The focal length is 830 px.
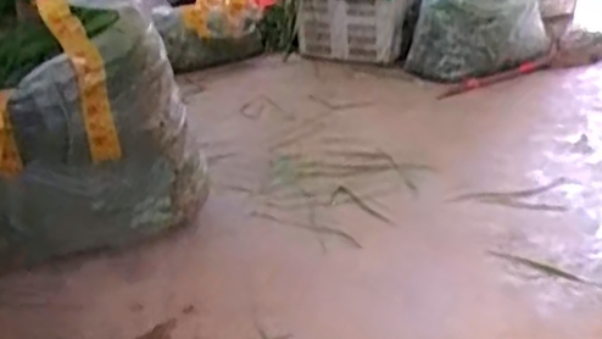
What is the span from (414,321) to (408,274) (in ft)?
0.624

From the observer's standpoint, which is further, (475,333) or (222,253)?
(222,253)

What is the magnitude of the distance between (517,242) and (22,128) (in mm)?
1067

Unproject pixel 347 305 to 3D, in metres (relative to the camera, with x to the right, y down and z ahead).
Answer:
(0.088, 0.255, 1.565)

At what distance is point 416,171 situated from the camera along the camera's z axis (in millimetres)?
2141

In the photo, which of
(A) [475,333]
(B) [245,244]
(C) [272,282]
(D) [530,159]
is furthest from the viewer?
(D) [530,159]

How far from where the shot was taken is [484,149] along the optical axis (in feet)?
7.648

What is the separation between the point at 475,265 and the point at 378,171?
1.716ft

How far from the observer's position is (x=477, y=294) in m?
1.611

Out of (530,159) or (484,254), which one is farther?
(530,159)

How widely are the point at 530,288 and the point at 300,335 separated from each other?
1.565 feet

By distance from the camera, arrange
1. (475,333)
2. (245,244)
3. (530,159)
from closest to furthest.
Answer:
1. (475,333)
2. (245,244)
3. (530,159)

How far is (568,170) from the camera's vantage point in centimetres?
217.1

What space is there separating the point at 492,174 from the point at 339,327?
827mm

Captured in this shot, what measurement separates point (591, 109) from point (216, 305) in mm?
1566

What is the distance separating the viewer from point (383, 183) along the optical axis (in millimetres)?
2111

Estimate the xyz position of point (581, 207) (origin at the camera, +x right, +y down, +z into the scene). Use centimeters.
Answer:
(64.5, 8.8, 194.6)

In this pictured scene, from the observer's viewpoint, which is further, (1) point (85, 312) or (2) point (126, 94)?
(2) point (126, 94)

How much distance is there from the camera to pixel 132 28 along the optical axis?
1.737m

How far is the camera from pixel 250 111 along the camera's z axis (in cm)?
275.9

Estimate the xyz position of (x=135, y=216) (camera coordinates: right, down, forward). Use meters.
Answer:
(-0.360, 0.103, 1.790)

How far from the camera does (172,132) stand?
5.945 ft

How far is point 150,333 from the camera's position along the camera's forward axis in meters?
1.503
